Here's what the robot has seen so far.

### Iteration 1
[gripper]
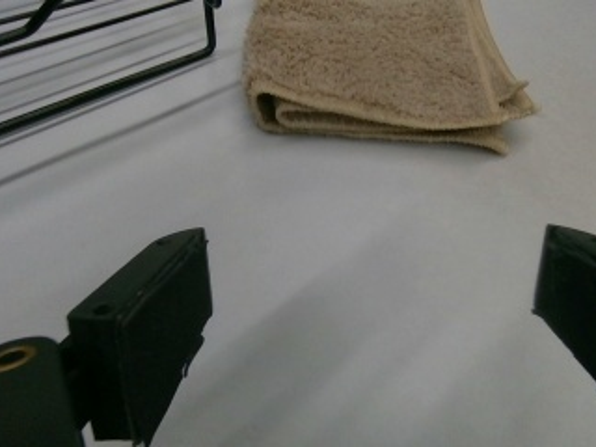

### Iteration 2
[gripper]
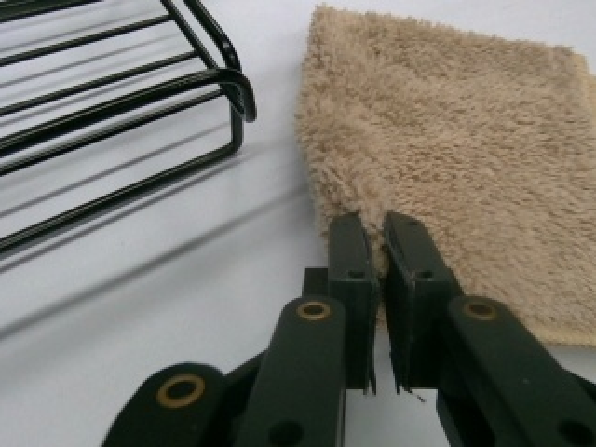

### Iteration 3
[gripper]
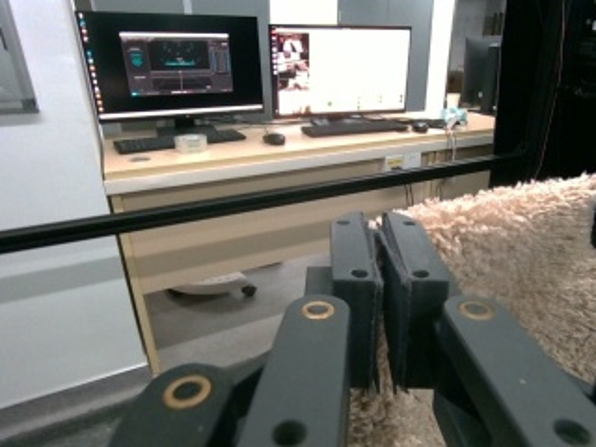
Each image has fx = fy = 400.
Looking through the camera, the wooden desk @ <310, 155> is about 1.359m away.
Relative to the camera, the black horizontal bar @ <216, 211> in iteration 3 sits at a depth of 0.975m.
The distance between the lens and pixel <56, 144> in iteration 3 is 1.064m.
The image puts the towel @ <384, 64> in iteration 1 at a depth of 0.190m.
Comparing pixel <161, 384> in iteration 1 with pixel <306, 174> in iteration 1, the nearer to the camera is pixel <161, 384> in iteration 1.
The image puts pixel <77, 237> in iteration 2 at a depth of 0.132m.
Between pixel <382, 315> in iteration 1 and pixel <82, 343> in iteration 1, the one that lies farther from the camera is pixel <382, 315> in iteration 1.
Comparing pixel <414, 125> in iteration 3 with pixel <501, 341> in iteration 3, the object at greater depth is pixel <414, 125> in iteration 3.
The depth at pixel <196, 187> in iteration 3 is 1.238m.
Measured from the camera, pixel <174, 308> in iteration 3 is 1.794m away.
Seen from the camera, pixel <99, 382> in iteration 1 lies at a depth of 0.064m.
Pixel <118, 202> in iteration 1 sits 0.162m from the camera.
